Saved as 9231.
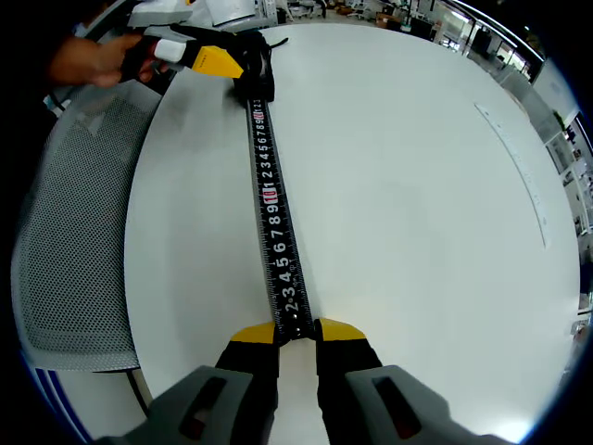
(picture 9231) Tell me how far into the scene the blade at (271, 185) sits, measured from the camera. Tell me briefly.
0.144 m from the camera.
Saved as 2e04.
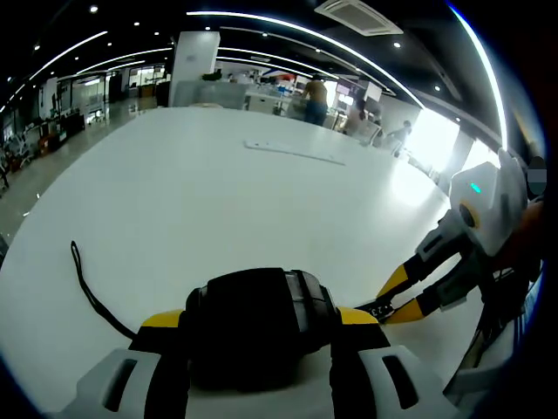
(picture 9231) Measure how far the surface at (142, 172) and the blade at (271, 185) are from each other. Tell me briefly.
0.183 m
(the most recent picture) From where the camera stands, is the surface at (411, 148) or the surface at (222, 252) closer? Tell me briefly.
It looks like the surface at (222, 252) is nearer.
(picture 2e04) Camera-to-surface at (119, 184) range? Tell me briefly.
Around 0.220 m.
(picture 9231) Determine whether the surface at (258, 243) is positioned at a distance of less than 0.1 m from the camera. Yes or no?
No
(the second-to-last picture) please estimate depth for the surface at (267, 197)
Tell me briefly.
The surface at (267, 197) sits about 0.140 m away.
